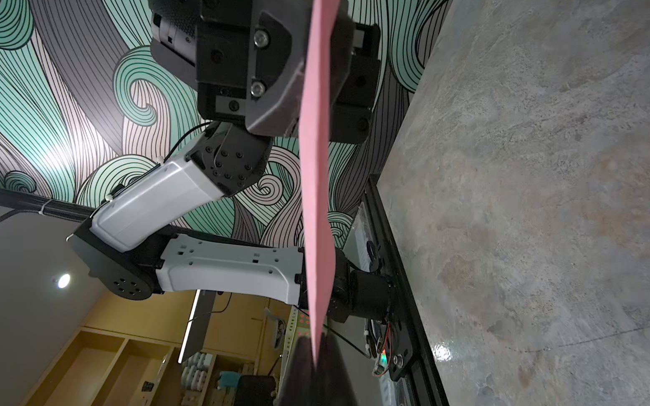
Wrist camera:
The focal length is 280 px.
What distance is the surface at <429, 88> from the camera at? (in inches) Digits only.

18.8

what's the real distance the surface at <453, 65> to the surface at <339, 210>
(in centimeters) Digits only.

42.9

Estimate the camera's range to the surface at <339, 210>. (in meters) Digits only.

0.760

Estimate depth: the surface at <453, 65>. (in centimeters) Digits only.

41.3

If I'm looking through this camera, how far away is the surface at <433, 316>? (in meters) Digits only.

0.347

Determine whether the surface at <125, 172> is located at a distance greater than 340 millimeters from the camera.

yes

